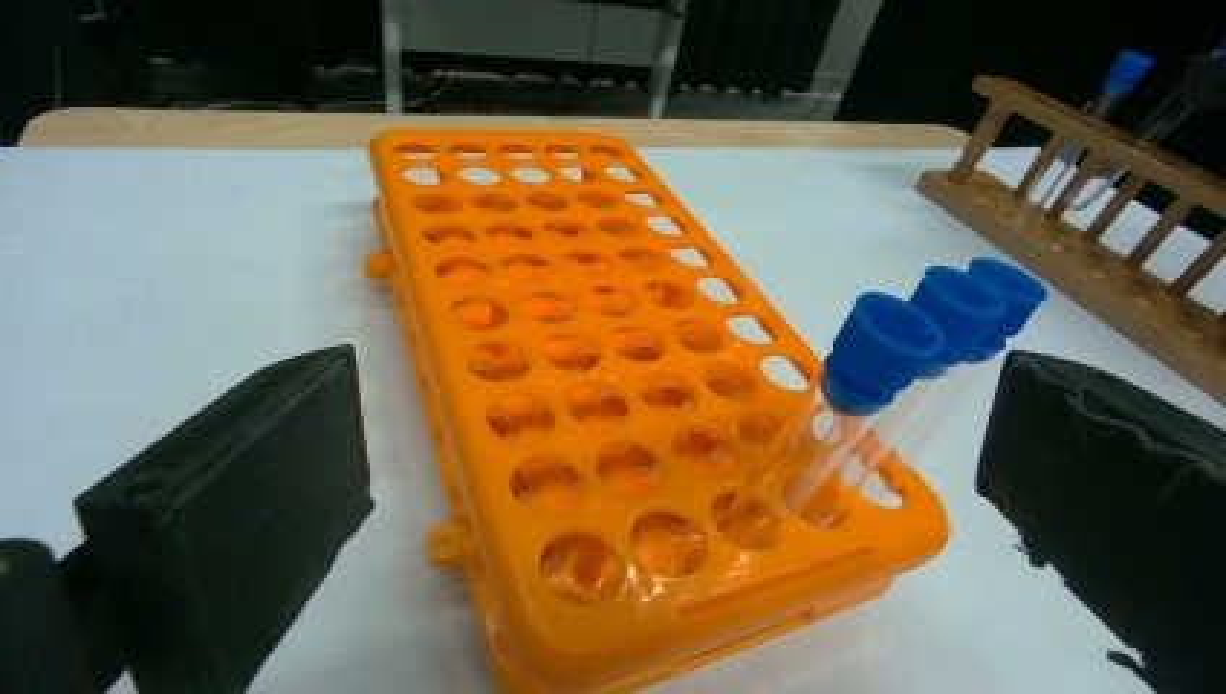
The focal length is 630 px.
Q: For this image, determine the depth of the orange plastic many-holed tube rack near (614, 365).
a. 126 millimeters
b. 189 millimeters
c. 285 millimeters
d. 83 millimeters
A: b
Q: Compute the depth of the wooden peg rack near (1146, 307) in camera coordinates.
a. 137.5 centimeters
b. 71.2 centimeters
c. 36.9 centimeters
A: c
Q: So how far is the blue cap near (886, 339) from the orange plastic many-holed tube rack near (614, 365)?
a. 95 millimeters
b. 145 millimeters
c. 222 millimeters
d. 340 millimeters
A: a
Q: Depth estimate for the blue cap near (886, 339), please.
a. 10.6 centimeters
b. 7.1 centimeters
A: a
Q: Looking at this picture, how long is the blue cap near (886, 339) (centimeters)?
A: 2.3 centimeters
